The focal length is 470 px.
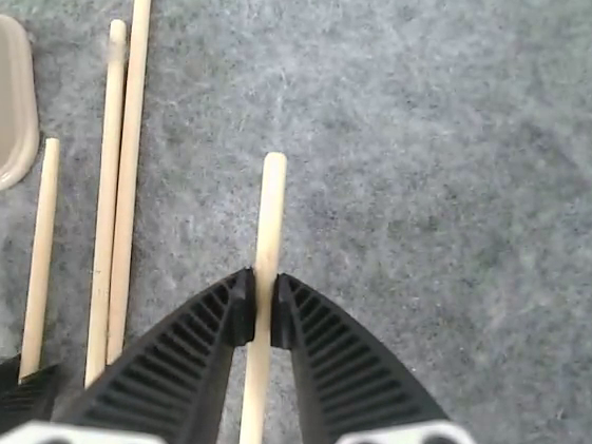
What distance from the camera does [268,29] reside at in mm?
167

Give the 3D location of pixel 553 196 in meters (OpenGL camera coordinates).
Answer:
(0.076, 0.008, -0.141)

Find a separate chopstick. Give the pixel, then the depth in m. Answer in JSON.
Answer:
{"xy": [271, 206], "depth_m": 0.133}

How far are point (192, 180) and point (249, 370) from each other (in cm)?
6.8

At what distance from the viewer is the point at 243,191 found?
0.16 metres

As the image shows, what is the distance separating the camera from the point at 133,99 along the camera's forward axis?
6.79 inches

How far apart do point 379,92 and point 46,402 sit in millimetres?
144

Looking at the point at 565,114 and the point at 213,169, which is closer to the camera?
the point at 565,114

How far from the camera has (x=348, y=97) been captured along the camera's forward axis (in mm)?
158

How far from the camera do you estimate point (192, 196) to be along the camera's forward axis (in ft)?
0.54

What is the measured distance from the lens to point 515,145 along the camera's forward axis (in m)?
0.14

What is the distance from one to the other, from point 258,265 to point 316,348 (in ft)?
0.12

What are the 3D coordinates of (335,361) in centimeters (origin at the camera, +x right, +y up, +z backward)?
(0.8, -2.8, -9.7)

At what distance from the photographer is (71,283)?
16.9cm

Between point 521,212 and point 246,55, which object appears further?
point 246,55

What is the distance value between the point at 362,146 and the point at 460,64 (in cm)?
4.0

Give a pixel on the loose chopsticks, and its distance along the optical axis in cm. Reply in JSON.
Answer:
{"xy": [119, 200], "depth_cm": 16.6}

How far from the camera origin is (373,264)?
0.491ft

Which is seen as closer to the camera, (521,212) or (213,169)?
(521,212)
